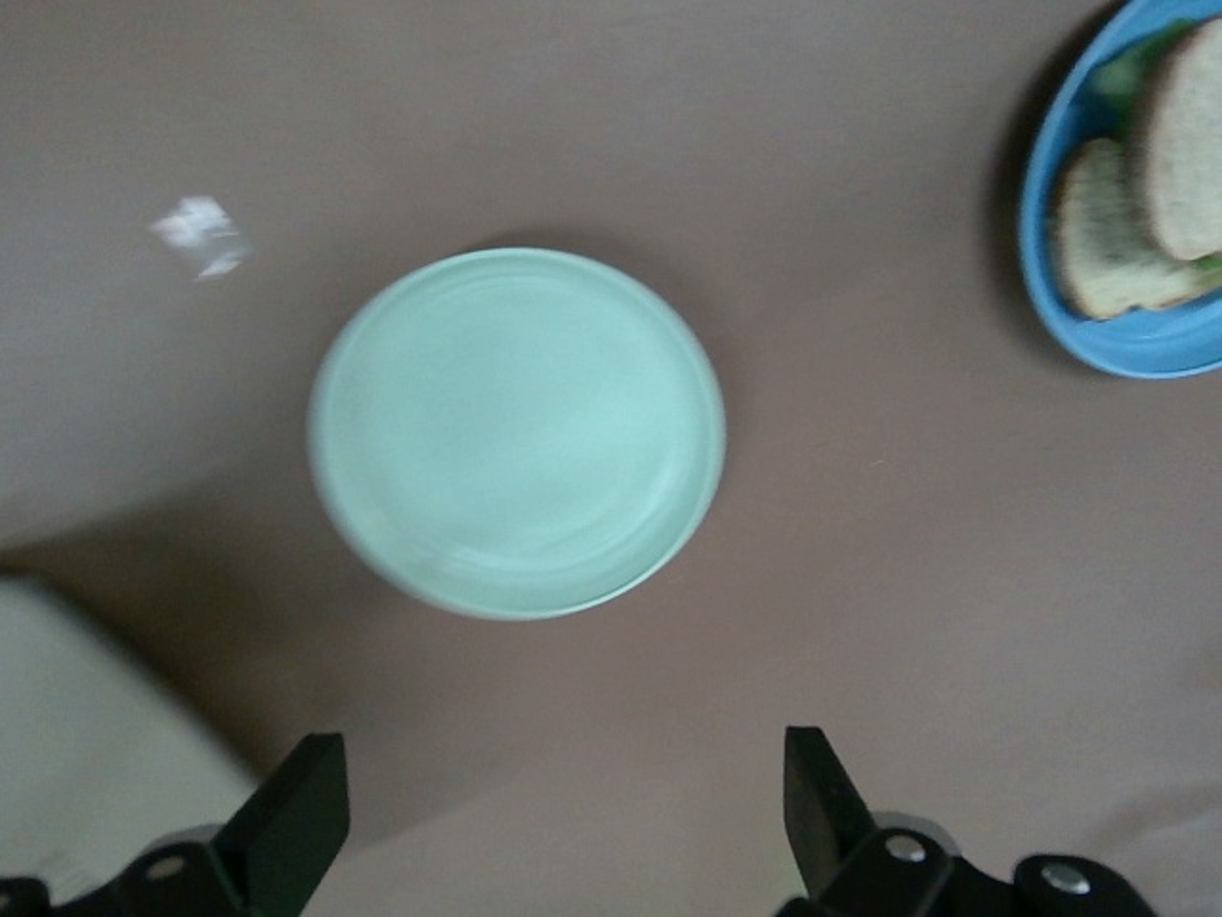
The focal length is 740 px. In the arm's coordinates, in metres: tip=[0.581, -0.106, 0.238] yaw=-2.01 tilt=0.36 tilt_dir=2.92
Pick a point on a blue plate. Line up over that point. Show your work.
Blue plate: at (1177, 342)
Where the gripper would land: (556, 391)
Gap right in the image ≈ 0.333 m
Gap up in the image ≈ 0.013 m
Image right, in the arm's axes = (cos(yaw), sin(yaw)) = (cos(-2.01), sin(-2.01)) = (-0.425, -0.905)
Image up, in the arm's axes = (-sin(yaw), cos(yaw)) = (0.905, -0.425)
Move = gap right × image right + gap up × image up = 0.333 × (-0.425, -0.905) + 0.013 × (0.905, -0.425) = (-0.130, -0.307) m
Goal = tip + move = (0.581, -0.106) + (-0.130, -0.307) = (0.451, -0.413) m
Distance to move = √((-0.130)² + (-0.307)²) = 0.333 m
Already lined up (within 0.02 m)? 0.333 ≥ 0.02, so no
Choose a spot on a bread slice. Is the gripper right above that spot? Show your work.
Bread slice: at (1110, 266)
Where the gripper would land: (556, 391)
Gap right in the image ≈ 0.282 m
Gap up in the image ≈ 0.056 m
Image right, in the arm's axes = (cos(yaw), sin(yaw)) = (cos(-2.01), sin(-2.01)) = (-0.425, -0.905)
Image up, in the arm's axes = (-sin(yaw), cos(yaw)) = (0.905, -0.425)
Move = gap right × image right + gap up × image up = 0.282 × (-0.425, -0.905) + 0.056 × (0.905, -0.425) = (-0.069, -0.279) m
Goal = tip + move = (0.581, -0.106) + (-0.069, -0.279) = (0.512, -0.385) m
Distance to move = √((-0.069)² + (-0.279)²) = 0.287 m
Lined up (within 0.02 m)? 0.287 ≥ 0.02, so no
